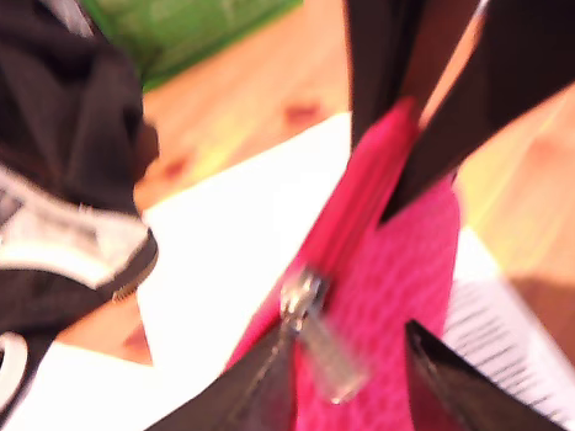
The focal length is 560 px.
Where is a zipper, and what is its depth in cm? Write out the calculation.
Location: (340, 374)
Opposite edges: (293, 277), (347, 400)
Span in the image = √((347 - 293)² + (400 - 277)²) = 134 px
Actual span ≈ 3.2 cm
Depth = focal length · actual span / span in the image = 560 · 3.2 / 134 = 13.4 cm
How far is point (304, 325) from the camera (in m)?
0.131
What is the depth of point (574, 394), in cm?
29.1
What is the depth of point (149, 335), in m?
0.355
